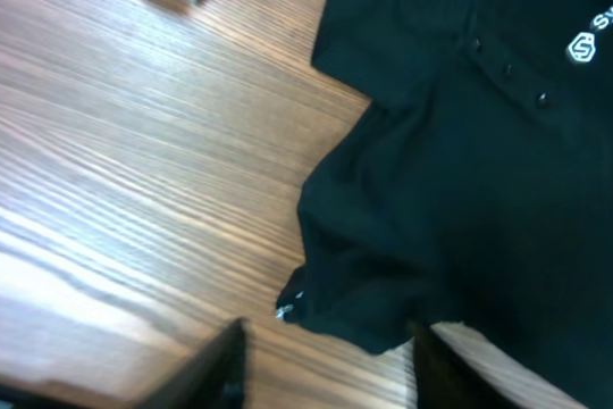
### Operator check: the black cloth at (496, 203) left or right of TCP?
Right, I think.

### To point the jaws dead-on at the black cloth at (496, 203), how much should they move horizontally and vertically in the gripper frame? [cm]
You'd move 14.7 centimetres right and 7.1 centimetres down.

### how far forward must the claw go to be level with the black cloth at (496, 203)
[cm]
22.4 centimetres in the pointing direction.

